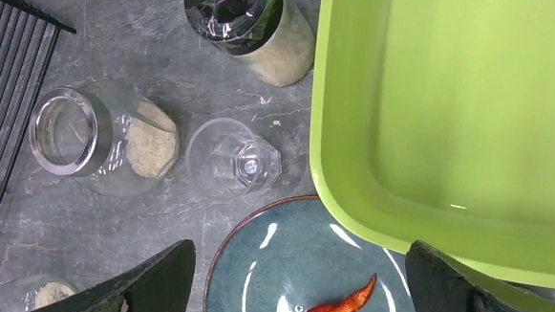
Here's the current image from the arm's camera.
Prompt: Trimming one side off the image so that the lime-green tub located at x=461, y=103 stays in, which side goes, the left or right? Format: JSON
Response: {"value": "left"}

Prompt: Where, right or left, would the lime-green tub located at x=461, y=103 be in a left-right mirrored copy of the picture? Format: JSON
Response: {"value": "left"}

